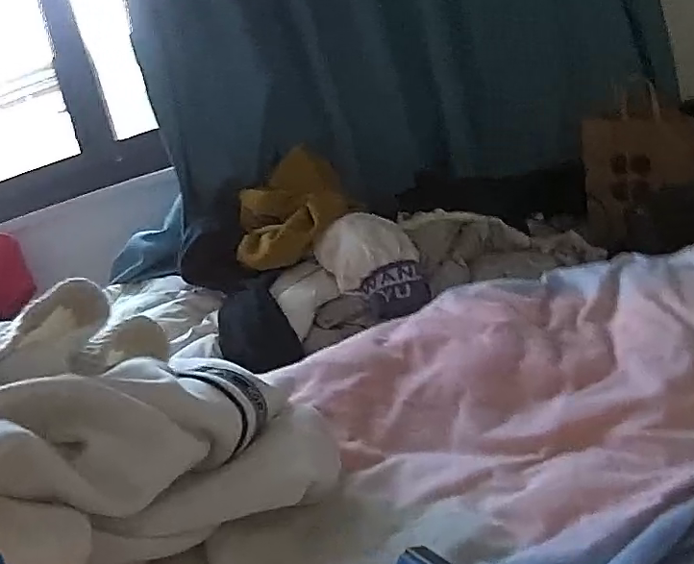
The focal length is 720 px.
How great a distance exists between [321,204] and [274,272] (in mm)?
140

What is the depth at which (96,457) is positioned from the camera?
0.350m

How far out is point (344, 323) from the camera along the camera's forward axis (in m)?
1.095

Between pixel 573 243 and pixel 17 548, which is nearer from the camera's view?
pixel 17 548

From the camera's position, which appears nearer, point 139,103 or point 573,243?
point 573,243

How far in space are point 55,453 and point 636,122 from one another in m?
1.437

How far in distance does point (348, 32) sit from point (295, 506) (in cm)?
135.4

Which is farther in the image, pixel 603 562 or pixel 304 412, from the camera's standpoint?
pixel 304 412

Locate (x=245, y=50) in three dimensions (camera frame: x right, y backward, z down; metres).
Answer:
(-0.199, -1.478, -0.502)

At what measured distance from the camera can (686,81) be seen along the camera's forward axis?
1768mm

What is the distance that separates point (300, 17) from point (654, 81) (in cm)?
97.2

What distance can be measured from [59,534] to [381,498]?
0.629ft

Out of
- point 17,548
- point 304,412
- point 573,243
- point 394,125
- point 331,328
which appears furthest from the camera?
point 394,125

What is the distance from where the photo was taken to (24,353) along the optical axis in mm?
378

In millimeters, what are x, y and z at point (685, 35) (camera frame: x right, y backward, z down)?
(936, -1714, -688)

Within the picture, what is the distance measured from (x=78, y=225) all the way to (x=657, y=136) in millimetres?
1310

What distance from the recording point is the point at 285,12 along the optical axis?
5.018ft

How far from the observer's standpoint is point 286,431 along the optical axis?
1.412 feet

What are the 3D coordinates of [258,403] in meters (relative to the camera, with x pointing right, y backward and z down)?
(-0.053, -0.425, 0.073)

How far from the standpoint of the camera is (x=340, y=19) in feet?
5.127

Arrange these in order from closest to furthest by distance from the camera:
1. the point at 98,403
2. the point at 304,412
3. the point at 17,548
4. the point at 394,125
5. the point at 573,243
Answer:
the point at 17,548
the point at 98,403
the point at 304,412
the point at 573,243
the point at 394,125

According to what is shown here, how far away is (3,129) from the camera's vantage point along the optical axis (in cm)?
166.6

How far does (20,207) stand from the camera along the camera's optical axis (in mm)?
1604
